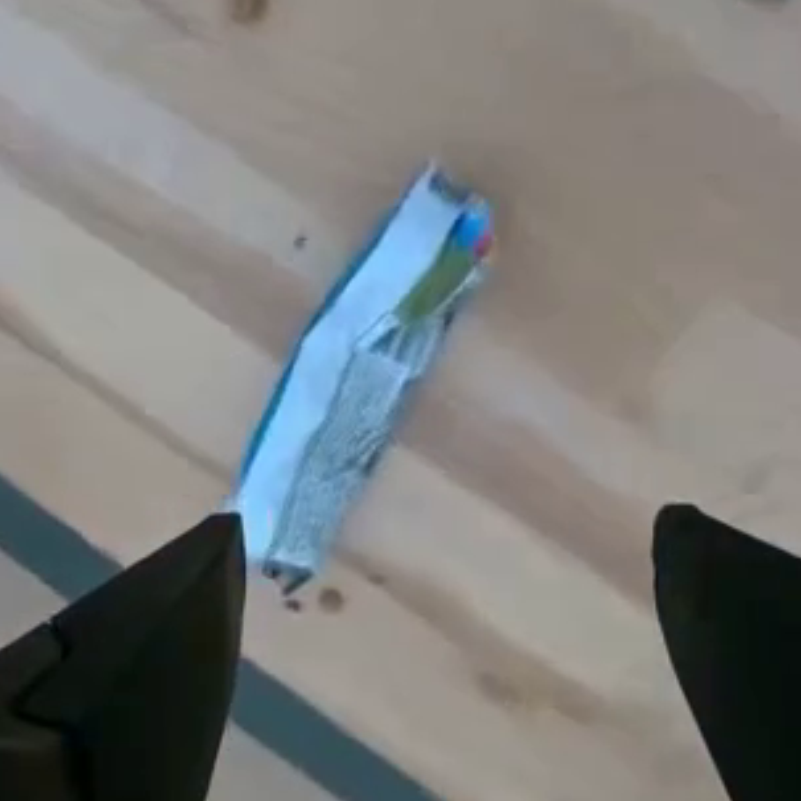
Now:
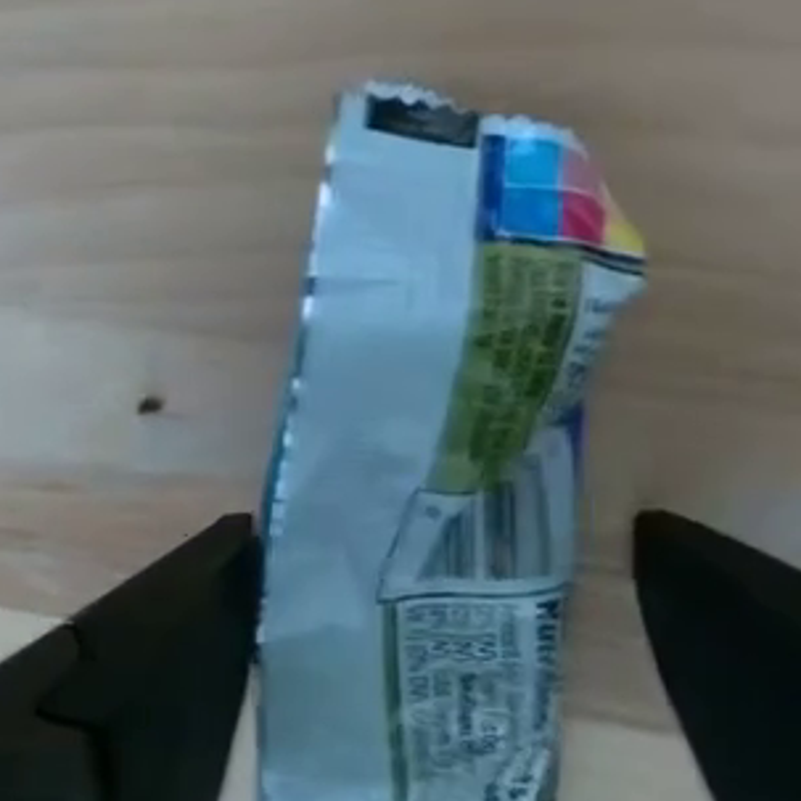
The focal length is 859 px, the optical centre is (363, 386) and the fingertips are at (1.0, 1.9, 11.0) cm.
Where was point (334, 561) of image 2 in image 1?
[343, 327]
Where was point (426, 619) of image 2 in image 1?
[364, 364]
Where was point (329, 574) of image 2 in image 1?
[343, 335]
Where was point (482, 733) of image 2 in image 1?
[364, 415]
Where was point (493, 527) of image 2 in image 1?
[403, 340]
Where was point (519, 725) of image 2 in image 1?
[378, 420]
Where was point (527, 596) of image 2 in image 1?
[404, 373]
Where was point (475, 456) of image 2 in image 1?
[410, 309]
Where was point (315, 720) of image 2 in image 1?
[310, 387]
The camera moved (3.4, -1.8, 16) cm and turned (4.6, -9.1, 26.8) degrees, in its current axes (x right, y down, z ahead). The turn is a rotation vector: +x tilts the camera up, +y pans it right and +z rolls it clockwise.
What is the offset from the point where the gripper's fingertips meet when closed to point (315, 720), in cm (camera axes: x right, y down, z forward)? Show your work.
Same point in image 1: (310, 387)
Lens distortion: small
Without the rotation = (310, 387) rotated by (-4.6, 9.1, -26.8) degrees = (464, 446)
Parallax in y = 446 - 720 = -274 px
Pixels from centre = 446 - 386 = 60 px
Depth = (focal length * move down - pixels from centre * move ahead) / parallax = (859 * (-1.8) - 60 * 16) / (-274) = (-1546.2 - 960) / (-274) = -2506.2 / (-274) = 9.1 cm
Right of the camera = (x - centre x) * depth / focal length = (315 - 363) * 9.1 / 859 = -0.5 cm
Down from the camera = (y - centre y) * depth / focal length = (720 - 386) * 9.1 / 859 = 3.5 cm
Offset = (right, down, depth) - fingertips = (-0.5, 3.5, 9.1) - (1.0, 1.9, 11.0) = (-1.5, 1.6, -1.9) cm
Between the fingers? yes
